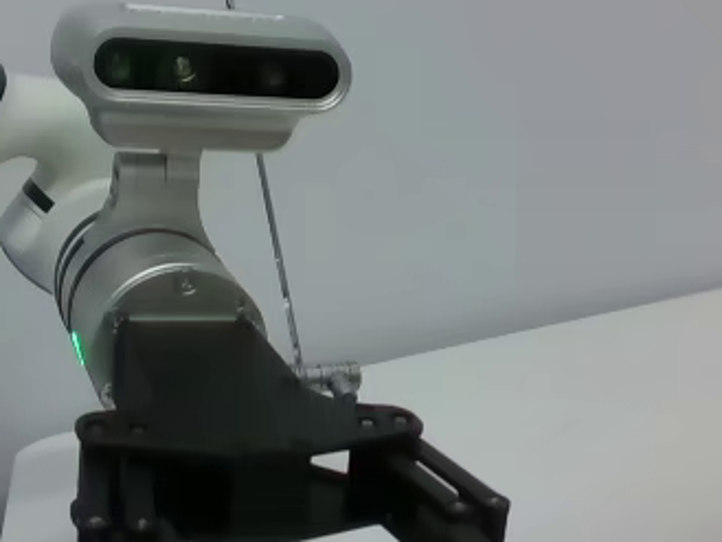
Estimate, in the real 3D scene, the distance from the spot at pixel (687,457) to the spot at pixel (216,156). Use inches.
13.7
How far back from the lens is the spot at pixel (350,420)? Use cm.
39.5
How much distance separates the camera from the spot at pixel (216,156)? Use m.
0.849
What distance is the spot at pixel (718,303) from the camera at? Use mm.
888
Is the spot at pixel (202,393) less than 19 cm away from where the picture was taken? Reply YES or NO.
NO.
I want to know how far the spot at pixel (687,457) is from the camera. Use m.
0.675
